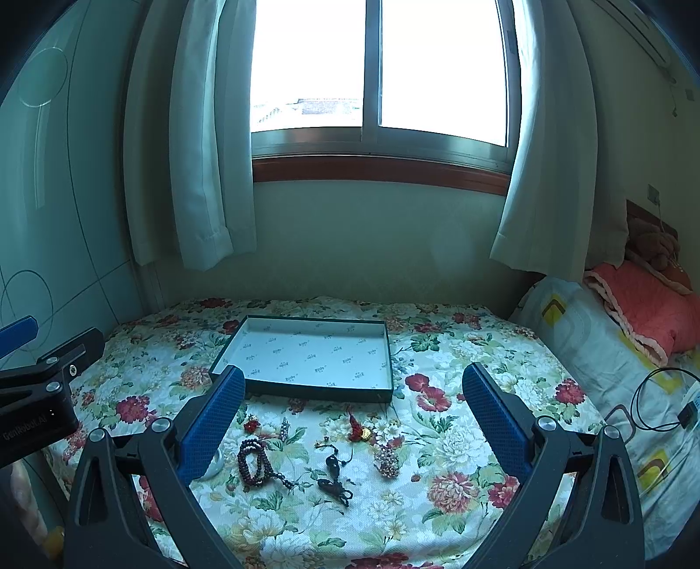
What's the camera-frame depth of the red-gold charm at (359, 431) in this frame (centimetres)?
36.6 cm
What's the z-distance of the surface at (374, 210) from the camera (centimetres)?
74.1 cm
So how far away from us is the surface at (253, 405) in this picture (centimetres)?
40.6 cm
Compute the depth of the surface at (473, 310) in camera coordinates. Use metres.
0.749 m
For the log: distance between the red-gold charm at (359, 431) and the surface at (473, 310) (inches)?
21.3 in
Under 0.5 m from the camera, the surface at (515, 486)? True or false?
true
